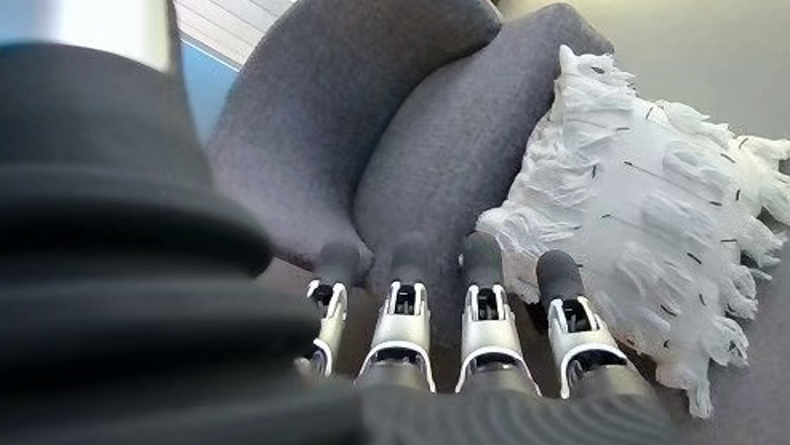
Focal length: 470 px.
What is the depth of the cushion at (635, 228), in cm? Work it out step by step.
Real size ≈ 37.3 cm
Endpoints: (517, 175), (753, 281)
Apparent size = sqrt((753 - 517)^2 + (281 - 175)^2) = 259 px
Distance from the camera = focal length * real size / apparent size = 470 * 37.3 / 259 = 67.7 cm
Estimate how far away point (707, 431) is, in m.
0.674
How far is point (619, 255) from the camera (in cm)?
65.6
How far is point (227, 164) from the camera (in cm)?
105.9
